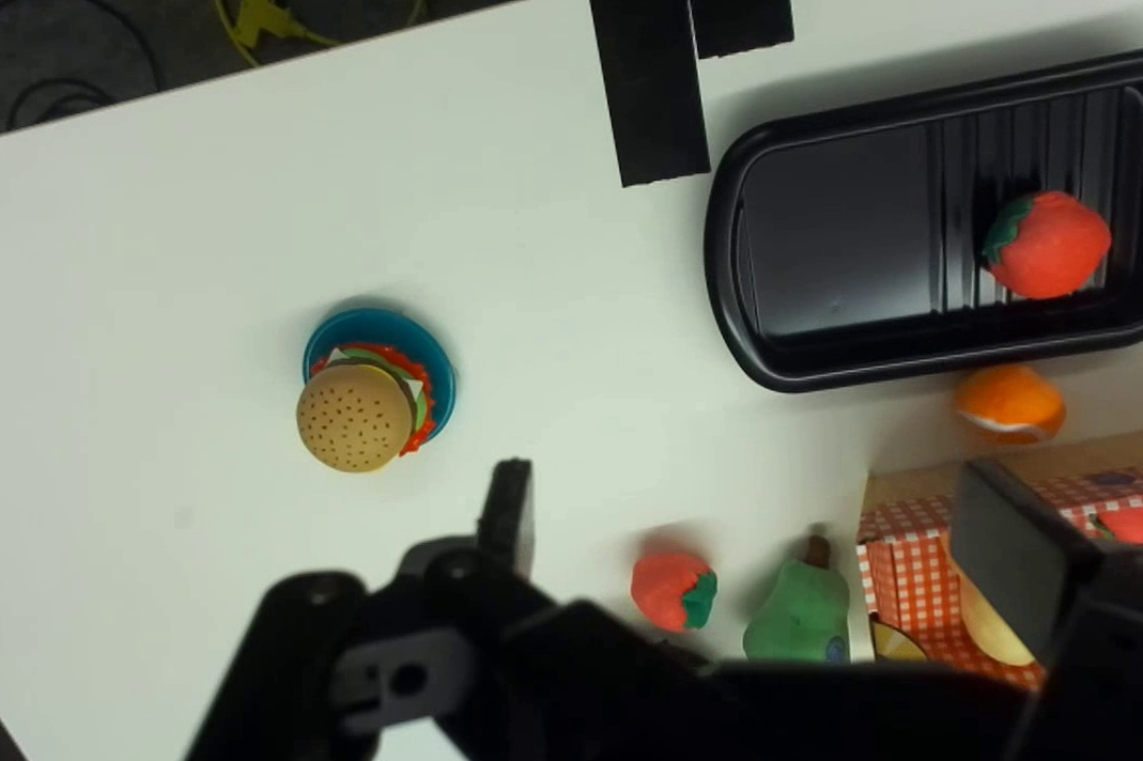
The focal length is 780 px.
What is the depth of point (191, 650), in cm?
63.8
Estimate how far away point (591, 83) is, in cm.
42.2
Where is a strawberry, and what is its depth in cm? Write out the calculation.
Position in the image: (1055, 246)
Endpoints: (998, 215), (1092, 278)
Apparent span = √((1092 - 998)² + (278 - 215)²) = 113 px
Real span ≈ 5.7 cm
Distance from the camera = focal length · real span / apparent span = 780 · 5.7 / 113 = 39.3 cm
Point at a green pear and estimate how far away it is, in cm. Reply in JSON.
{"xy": [799, 615], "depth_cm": 49.9}
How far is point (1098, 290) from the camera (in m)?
0.438
